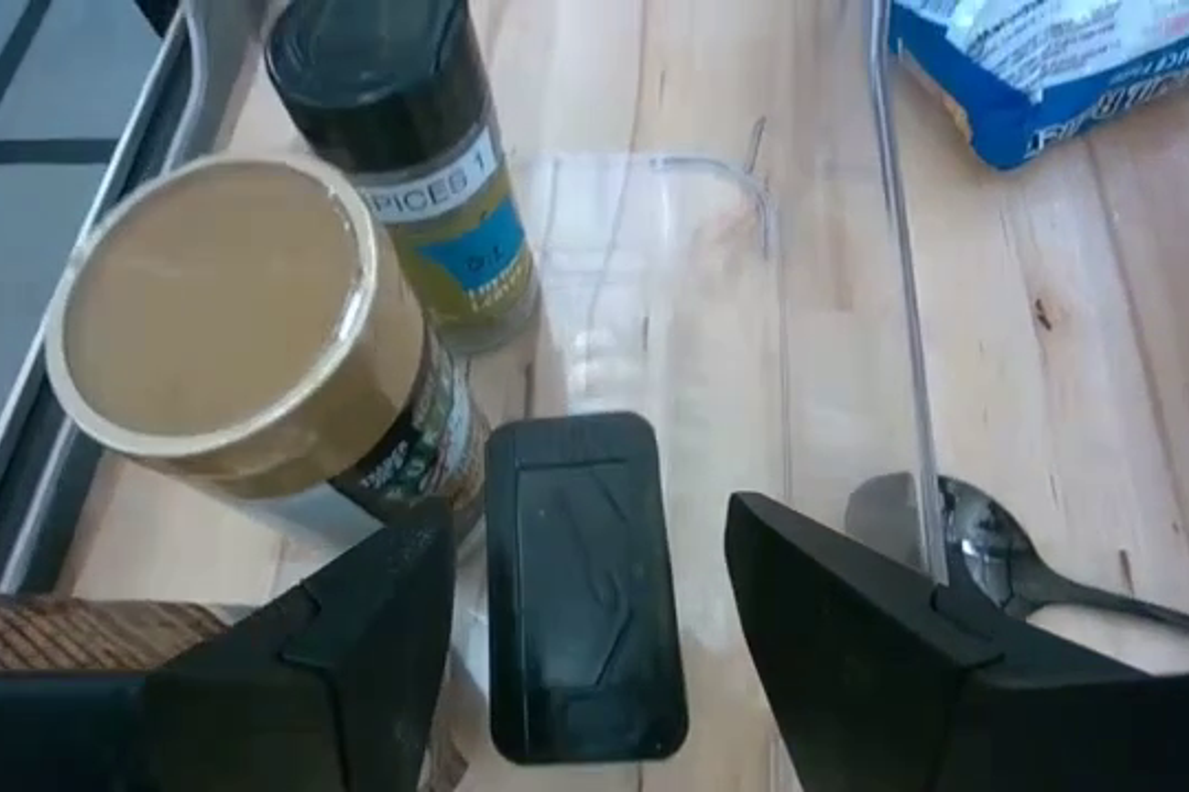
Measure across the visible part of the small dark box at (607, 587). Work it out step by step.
Physical span ≈ 3.0 cm
Edge pixels: (487, 591), (672, 585)
Apparent span = √((672 − 487)² + (591 − 585)²) = 185 px
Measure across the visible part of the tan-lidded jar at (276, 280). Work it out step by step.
Physical span ≈ 6.1 cm
Edge pixels: (255, 505), (288, 155)
Apparent span = √((288 − 255)² + (505 − 155)²) = 352 px
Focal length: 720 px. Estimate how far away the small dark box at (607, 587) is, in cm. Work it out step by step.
Distance from the camera = focal length × physical span / apparent span = 720 × 3.0 / 185 = 11.7 cm
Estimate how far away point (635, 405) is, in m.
0.220
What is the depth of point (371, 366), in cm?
11.5
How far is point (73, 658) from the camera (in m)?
0.106
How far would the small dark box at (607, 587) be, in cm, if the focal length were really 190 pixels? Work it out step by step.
Distance from the camera = focal length × physical span / apparent span = 190 × 3.0 / 185 = 3.1 cm
